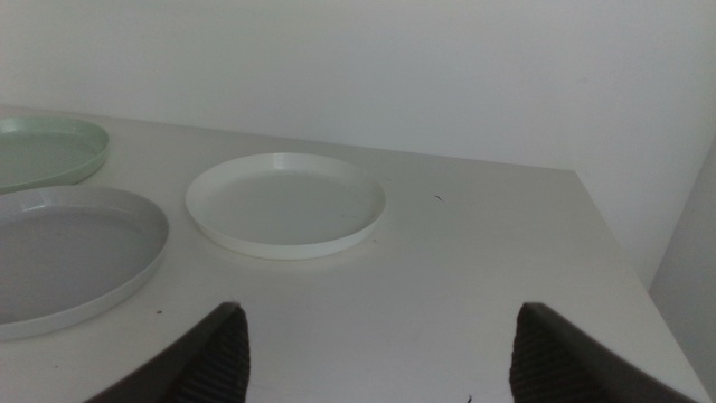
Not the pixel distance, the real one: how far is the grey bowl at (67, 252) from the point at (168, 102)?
304 mm
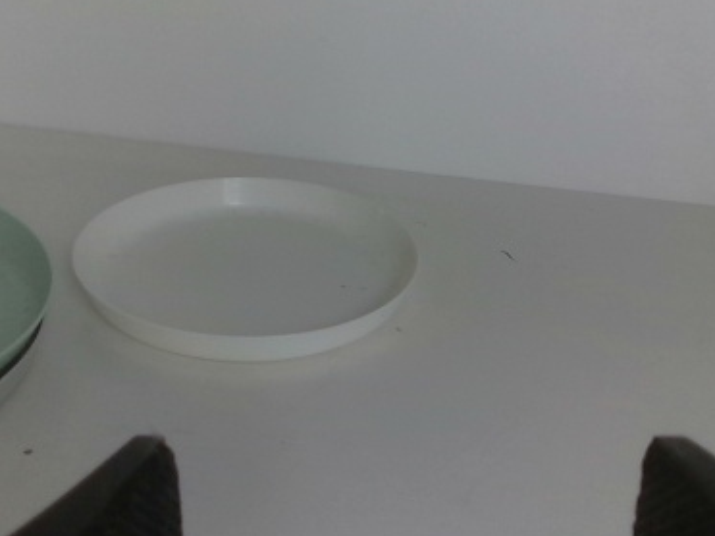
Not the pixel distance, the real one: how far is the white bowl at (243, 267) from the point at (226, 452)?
152 mm
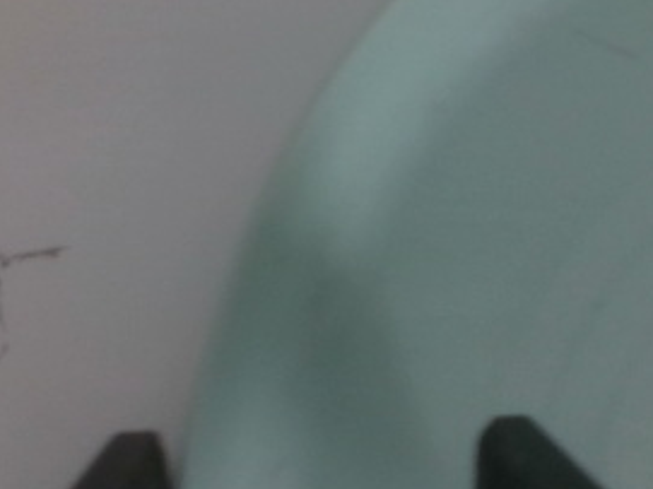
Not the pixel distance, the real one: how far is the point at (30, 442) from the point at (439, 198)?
63 mm
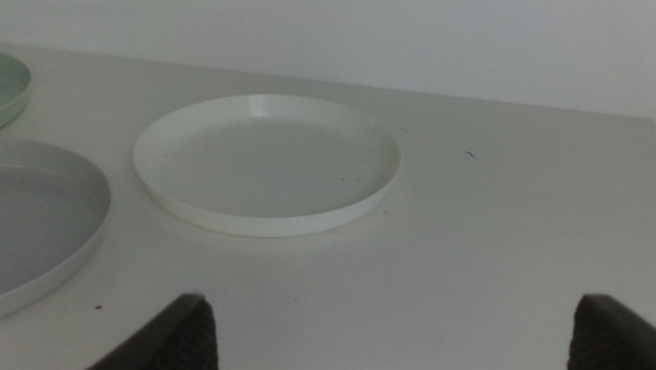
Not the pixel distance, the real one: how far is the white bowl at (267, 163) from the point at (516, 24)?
269 mm
